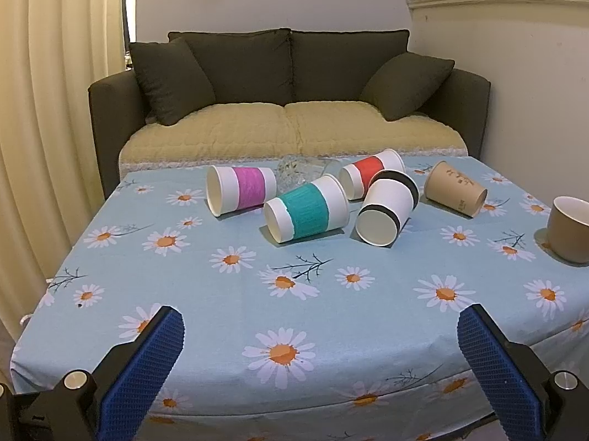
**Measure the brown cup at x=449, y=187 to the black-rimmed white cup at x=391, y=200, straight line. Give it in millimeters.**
137 millimeters

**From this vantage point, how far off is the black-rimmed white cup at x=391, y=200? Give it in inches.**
16.4 inches

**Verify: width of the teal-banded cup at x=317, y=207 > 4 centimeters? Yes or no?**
yes

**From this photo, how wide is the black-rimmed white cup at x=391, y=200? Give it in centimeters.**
6.3 centimeters

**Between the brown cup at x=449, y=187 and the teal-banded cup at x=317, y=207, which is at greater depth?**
the brown cup

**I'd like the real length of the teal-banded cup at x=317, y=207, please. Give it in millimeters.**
104 millimeters

